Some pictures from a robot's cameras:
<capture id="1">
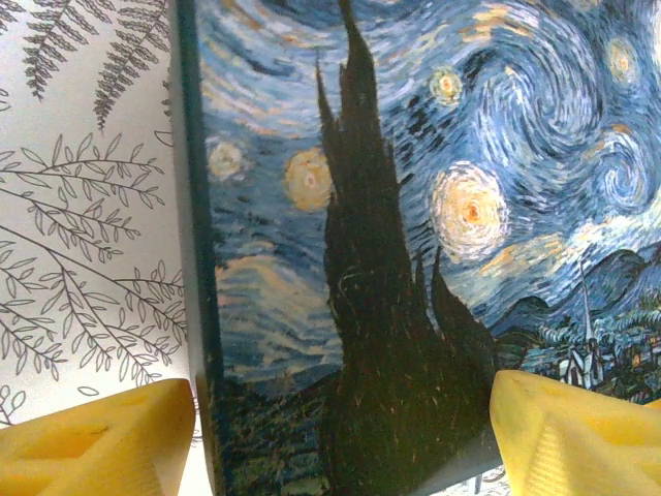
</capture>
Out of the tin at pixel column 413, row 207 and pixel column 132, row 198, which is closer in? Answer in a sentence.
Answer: The closer one is the tin at pixel column 413, row 207.
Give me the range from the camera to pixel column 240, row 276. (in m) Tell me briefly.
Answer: Depth: 0.072 m.
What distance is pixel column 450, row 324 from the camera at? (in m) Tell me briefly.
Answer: About 0.091 m.
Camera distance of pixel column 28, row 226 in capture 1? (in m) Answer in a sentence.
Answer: The depth is 0.119 m.
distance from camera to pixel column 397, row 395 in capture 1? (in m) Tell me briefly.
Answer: Estimated at 0.085 m.
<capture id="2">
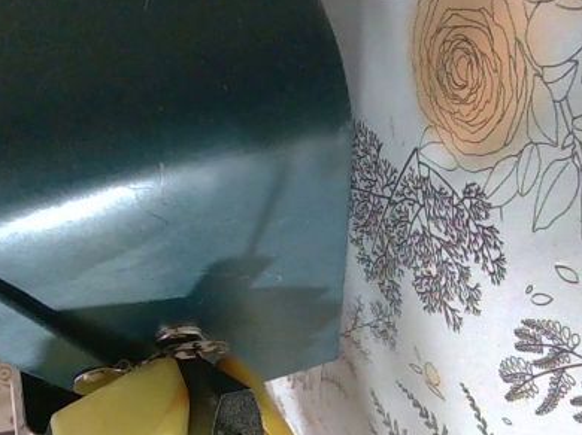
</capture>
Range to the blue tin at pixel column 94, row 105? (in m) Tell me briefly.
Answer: About 0.074 m from the camera.
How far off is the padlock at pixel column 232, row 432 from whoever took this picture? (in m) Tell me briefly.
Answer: 0.117 m or so.
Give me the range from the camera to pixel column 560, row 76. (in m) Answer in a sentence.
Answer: It's about 0.100 m away.
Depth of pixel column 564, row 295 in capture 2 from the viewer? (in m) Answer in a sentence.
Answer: It's roughly 0.110 m from the lens.
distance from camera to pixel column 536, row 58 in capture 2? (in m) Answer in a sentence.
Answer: It's about 0.104 m away.
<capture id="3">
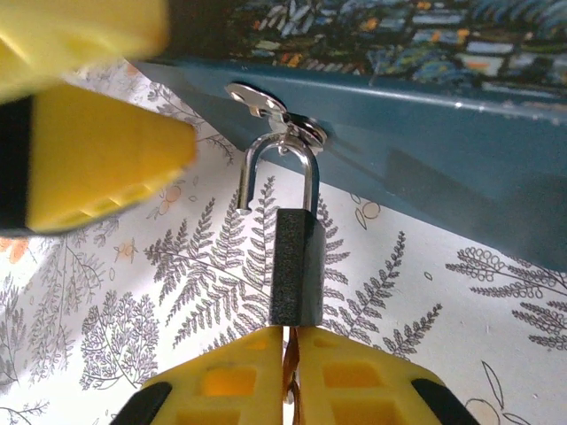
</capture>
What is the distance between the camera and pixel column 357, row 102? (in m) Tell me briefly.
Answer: Approximately 0.067 m.
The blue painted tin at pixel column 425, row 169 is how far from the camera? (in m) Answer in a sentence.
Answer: It's about 0.086 m away.
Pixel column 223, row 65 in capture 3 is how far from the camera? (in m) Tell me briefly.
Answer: Estimated at 0.087 m.
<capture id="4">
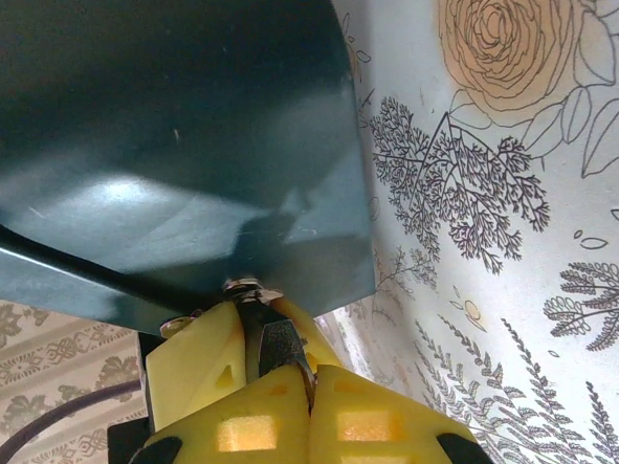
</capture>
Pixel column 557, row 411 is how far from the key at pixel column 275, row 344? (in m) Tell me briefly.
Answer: About 0.084 m.
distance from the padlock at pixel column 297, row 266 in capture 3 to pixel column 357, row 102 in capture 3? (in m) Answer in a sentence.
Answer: My estimate is 0.041 m.
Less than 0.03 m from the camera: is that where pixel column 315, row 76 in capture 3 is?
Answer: no
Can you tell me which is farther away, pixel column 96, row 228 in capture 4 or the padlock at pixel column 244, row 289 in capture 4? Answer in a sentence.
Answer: The farther one is the padlock at pixel column 244, row 289 in capture 4.
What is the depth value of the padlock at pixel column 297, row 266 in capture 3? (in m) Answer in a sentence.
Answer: It's 0.085 m away.
